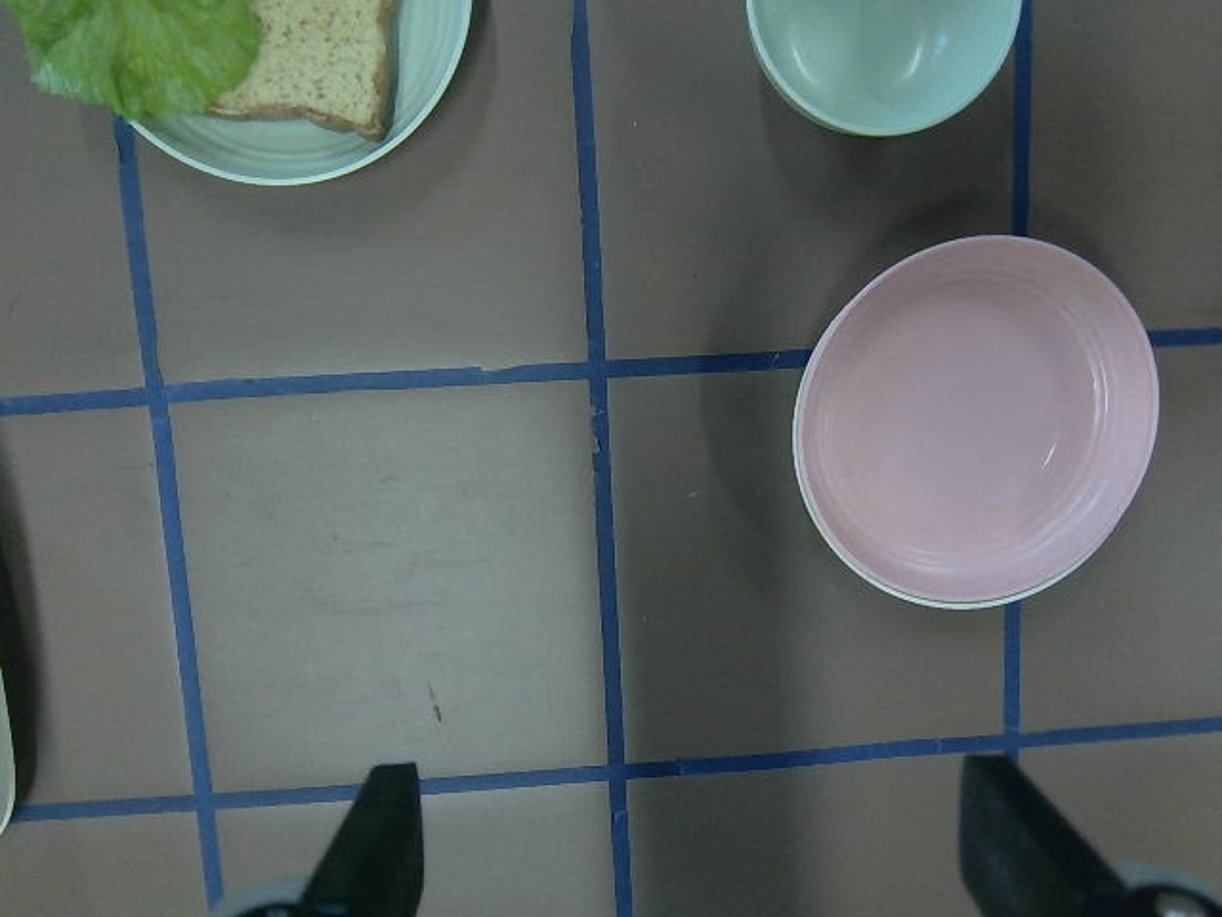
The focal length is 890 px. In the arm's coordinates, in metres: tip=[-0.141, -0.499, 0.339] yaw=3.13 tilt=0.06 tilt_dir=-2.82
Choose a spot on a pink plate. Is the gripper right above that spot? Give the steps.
Pink plate: pixel (978, 411)
Going straight down, the gripper lands at: (605, 506)
Error right in the image ≈ 0.214 m
Error up in the image ≈ 0.050 m
Image right, in the arm's axes = (cos(yaw), sin(yaw)) = (cos(3.13), sin(3.13)) = (-1.000, 0.012)
Image up, in the arm's axes = (-sin(yaw), cos(yaw)) = (-0.012, -1.000)
Move = error right × image right + error up × image up = 0.214 × (-1.000, 0.012) + 0.050 × (-0.012, -1.000) = (-0.215, -0.047) m
Goal = tip + move = (-0.141, -0.499) + (-0.215, -0.047) = (-0.356, -0.546) m
Distance to move = √((-0.215)² + (-0.047)²) = 0.220 m
Lined up (within 0.02 m)? 0.220 ≥ 0.02, so no
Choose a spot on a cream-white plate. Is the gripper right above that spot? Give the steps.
Cream-white plate: pixel (239, 151)
Going straight down, the gripper lands at: (605, 506)
Error right in the image ≈ -0.189 m
Error up in the image ≈ 0.196 m
Image right, in the arm's axes = (cos(yaw), sin(yaw)) = (cos(3.13), sin(3.13)) = (-1.000, 0.012)
Image up, in the arm's axes = (-sin(yaw), cos(yaw)) = (-0.012, -1.000)
Move = error right × image right + error up × image up = -0.189 × (-1.000, 0.012) + 0.196 × (-0.012, -1.000) = (0.187, -0.198) m
Goal = tip + move = (-0.141, -0.499) + (0.187, -0.198) = (0.046, -0.697) m
Distance to move = √(0.187² + (-0.198)²) = 0.272 m
Lined up (within 0.02 m)? 0.272 ≥ 0.02, so no
